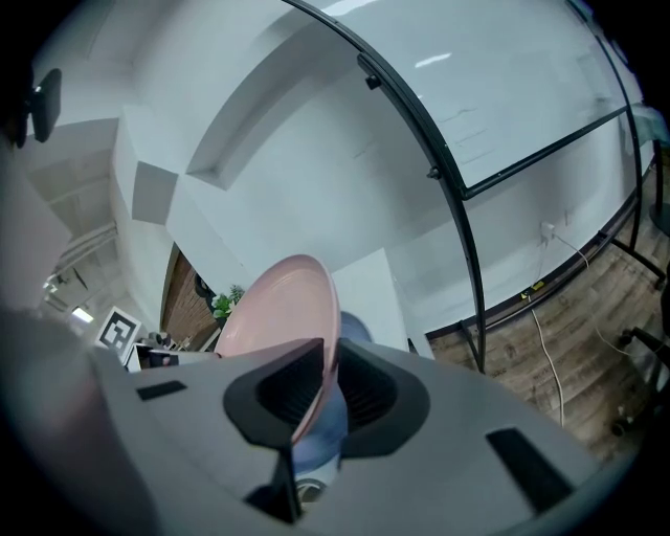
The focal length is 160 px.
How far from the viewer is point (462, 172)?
21.6 centimetres

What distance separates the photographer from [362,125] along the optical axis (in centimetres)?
44.2

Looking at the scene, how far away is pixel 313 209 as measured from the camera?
62.6 cm

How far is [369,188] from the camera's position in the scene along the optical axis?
54.5 centimetres

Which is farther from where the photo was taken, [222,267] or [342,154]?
[222,267]

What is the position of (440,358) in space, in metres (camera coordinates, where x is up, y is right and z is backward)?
(-0.538, 0.588, -0.712)

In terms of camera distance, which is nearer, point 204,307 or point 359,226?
point 359,226

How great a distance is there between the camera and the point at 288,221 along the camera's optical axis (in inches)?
26.43

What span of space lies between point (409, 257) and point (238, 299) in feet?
2.537

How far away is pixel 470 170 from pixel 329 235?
52.8cm

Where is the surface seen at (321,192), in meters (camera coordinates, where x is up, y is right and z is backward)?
(0.273, -0.050, -0.586)

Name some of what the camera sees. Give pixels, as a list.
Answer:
- blue plate (355, 328)

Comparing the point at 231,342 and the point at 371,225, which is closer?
the point at 231,342

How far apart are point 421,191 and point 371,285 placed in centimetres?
42.1

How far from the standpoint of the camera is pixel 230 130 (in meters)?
0.481

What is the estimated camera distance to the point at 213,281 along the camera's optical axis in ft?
2.376

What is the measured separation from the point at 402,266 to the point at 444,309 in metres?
0.364

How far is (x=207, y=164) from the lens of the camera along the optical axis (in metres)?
0.563
